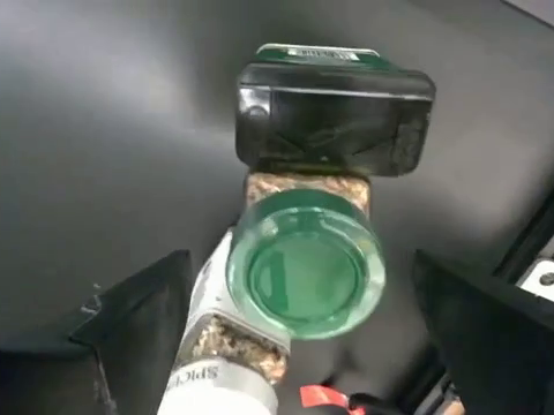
1. Where's the white-labelled jar seen at 226,363 relative to the claw, left or right?
left
2. lateral offset of the green-lidded jar seen at 307,268 from the gripper fingers (centimetres)? Just the number. Positive means right.
-0.2
3. State the up/down offset of the white-labelled jar seen at 226,363 from the gripper's pointing line in the gripper frame. Report lengths in centimetres. Just the number. Count down as positive.
4.8
4. how much further does the gripper need to advance to be level with the white-labelled jar seen at 226,363
Report lengths in centimetres. Just the number.
1.3
